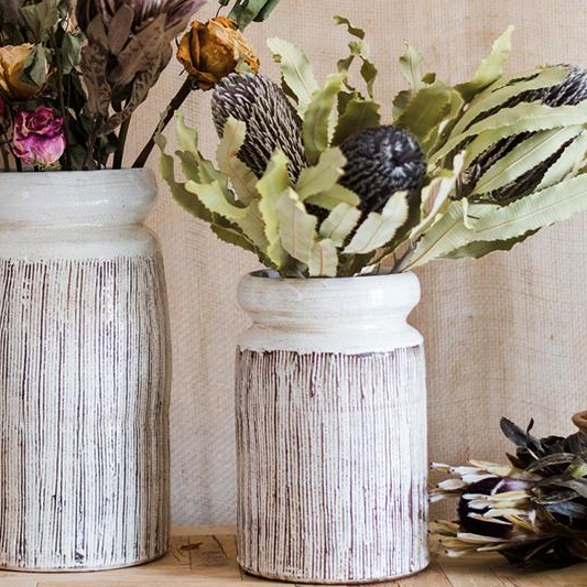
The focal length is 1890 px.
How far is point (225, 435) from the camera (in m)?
1.526
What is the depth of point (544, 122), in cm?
127.3
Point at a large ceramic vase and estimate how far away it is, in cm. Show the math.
Location: (60, 373)
Edge pixels: (60, 172), (63, 568)
Size in the image = sqrt((63 - 60)^2 + (568 - 172)^2) = 396 px
Real size ≈ 28.2 cm
Distance = focal length * real size / size in the image = 1890 * 28.2 / 396 = 134.6 cm
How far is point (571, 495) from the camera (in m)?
1.283
